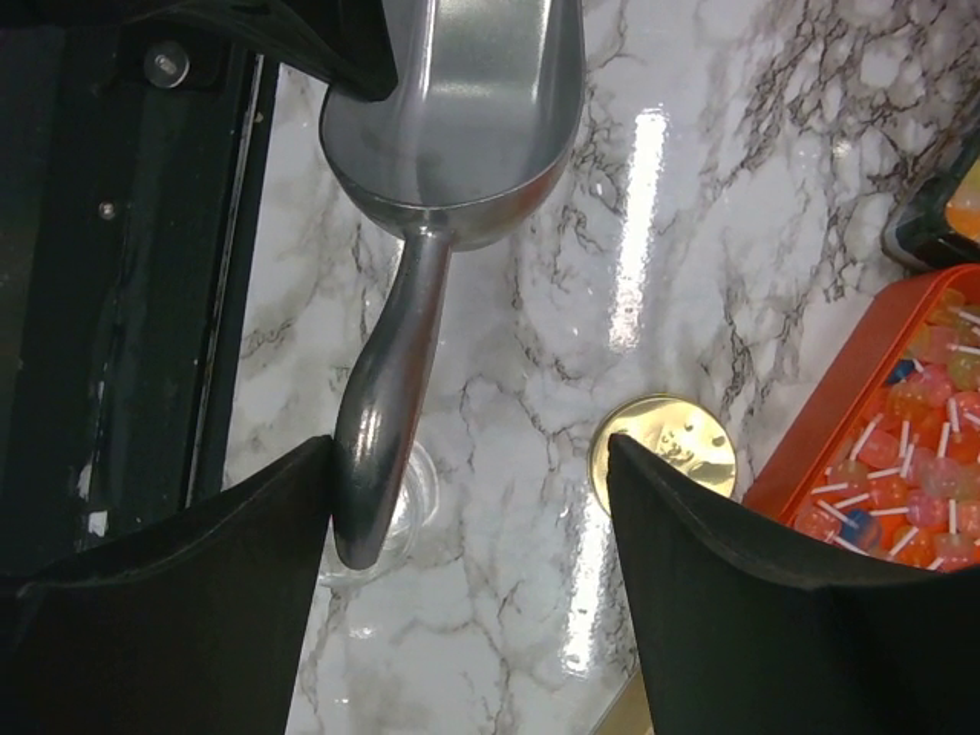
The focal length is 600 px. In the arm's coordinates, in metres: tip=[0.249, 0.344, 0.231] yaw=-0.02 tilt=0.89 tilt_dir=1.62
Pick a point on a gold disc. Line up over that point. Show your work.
Gold disc: pixel (668, 424)
Going straight down, the gripper lands at: (512, 407)
Error right in the image ~ 0.090 m
Error up in the image ~ -0.009 m
Image right, in the arm's axes = (cos(yaw), sin(yaw)) = (cos(-0.02), sin(-0.02)) = (1.000, -0.020)
Image up, in the arm's axes = (-sin(yaw), cos(yaw)) = (0.020, 1.000)
Move = error right * image right + error up * image up = 0.090 * (1.000, -0.020) + (-0.009) * (0.020, 1.000) = (0.090, -0.011) m
Goal = tip + move = (0.249, 0.344) + (0.090, -0.011) = (0.339, 0.333) m
Distance to move = sqrt(0.090**2 + (-0.011)**2) = 0.091 m
Lined up before the move (within 0.02 m)? 0.091 >= 0.02, so no
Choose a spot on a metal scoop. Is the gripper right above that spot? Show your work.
Metal scoop: pixel (447, 161)
Going straight down, the gripper lands at: (512, 407)
Error right in the image ~ -0.009 m
Error up in the image ~ 0.082 m
Image right, in the arm's axes = (cos(yaw), sin(yaw)) = (cos(-0.02), sin(-0.02)) = (1.000, -0.020)
Image up, in the arm's axes = (-sin(yaw), cos(yaw)) = (0.020, 1.000)
Move = error right * image right + error up * image up = -0.009 * (1.000, -0.020) + 0.082 * (0.020, 1.000) = (-0.007, 0.082) m
Goal = tip + move = (0.249, 0.344) + (-0.007, 0.082) = (0.242, 0.426) m
Distance to move = sqrt((-0.007)**2 + 0.082**2) = 0.082 m
Lined up (within 0.02 m)? 0.082 >= 0.02, so no
